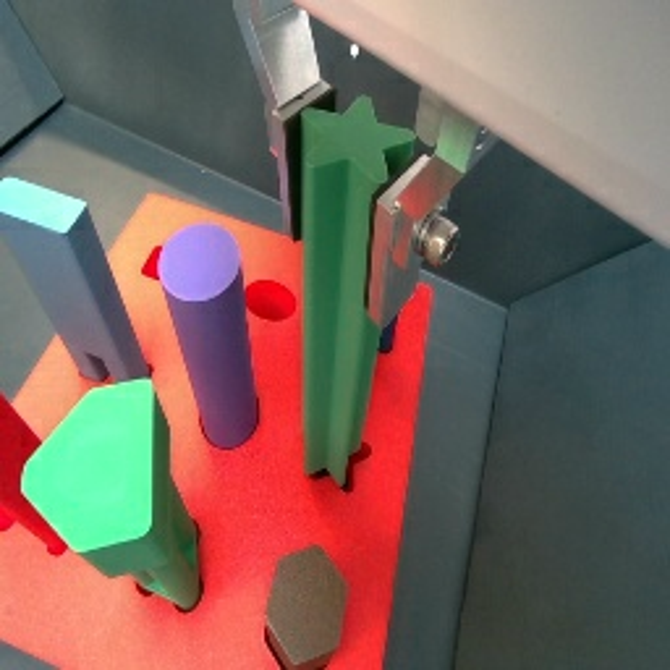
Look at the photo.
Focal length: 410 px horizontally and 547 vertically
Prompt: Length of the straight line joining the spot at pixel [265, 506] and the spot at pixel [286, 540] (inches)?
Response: 0.7 in.

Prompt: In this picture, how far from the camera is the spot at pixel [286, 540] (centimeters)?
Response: 21.5 cm.

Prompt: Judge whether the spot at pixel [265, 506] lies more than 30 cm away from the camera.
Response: No.

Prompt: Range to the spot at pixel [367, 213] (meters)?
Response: 0.121 m.

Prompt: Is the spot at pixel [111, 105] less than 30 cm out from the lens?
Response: No.

